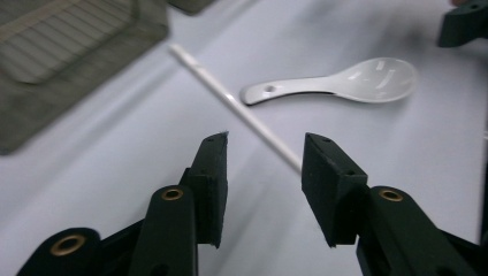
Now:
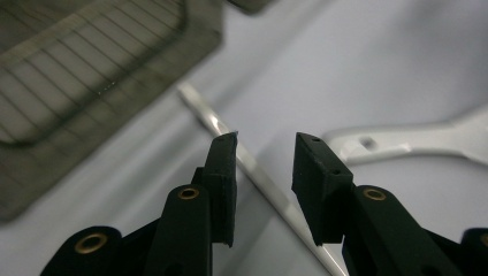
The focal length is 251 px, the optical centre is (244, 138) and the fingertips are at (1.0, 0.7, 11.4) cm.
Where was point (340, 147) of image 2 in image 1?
[251, 94]
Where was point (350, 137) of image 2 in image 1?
[258, 86]
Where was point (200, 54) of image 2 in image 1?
[152, 41]
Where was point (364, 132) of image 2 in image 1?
[267, 83]
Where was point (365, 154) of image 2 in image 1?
[265, 97]
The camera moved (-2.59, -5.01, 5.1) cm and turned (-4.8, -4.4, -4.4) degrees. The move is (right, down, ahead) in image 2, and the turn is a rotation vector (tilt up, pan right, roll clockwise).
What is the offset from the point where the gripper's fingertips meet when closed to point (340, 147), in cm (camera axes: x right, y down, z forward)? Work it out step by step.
In image 1: (251, 94)
Lens distortion: small
Without the rotation = (251, 94) rotated by (4.8, 4.4, 4.4) degrees = (275, 73)
Parallax in y = 73 − 147 = -74 px
Pixels from centre = 73 − 138 = -65 px
Depth = (focal length × move down − pixels from centre × move ahead) ÷ parallax = (251 × (-5.01) − (-65) × 5.1) ÷ (-74) = (-1257.51 − (-331.5)) ÷ (-74) = -926.01 ÷ (-74) = 12.5 cm
Right of the camera = (x − centre x) × depth ÷ focal length = (340 − 244) × 12.5 ÷ 251 = 4.8 cm
Down from the camera = (y − centre y) × depth ÷ focal length = (147 − 138) × 12.5 ÷ 251 = 0.4 cm
Offset = (right, down, depth) − fingertips = (4.8, 0.4, 12.5) − (1.0, 0.7, 11.4) = (3.8, -0.3, 1.1) cm
Would the fingertips close on that exact spot? maybe
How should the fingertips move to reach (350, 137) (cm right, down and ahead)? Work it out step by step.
In image 1: (258, 86)
Lens distortion: small
Without the rotation = (258, 86) rotated by (4.8, 4.4, 4.4) degrees = (283, 65)
Parallax in y = 65 − 137 = -72 px
Pixels from centre = 65 − 138 = -73 px
Depth = (focal length × move down − pixels from centre × move ahead) ÷ parallax = (251 × (-5.01) − (-73) × 5.1) ÷ (-72) = (-1257.51 − (-372.3)) ÷ (-72) = -885.21 ÷ (-72) = 12.3 cm
Right of the camera = (x − centre x) × depth ÷ focal length = (350 − 244) × 12.3 ÷ 251 = 5.2 cm
Down from the camera = (y − centre y) × depth ÷ focal length = (137 − 138) × 12.3 ÷ 251 = 0.0 cm
Offset = (right, down, depth) − fingertips = (5.2, 0.0, 12.3) − (1.0, 0.7, 11.4) = (4.2, -0.7, 0.9) cm
Would the fingertips close on that exact spot? maybe
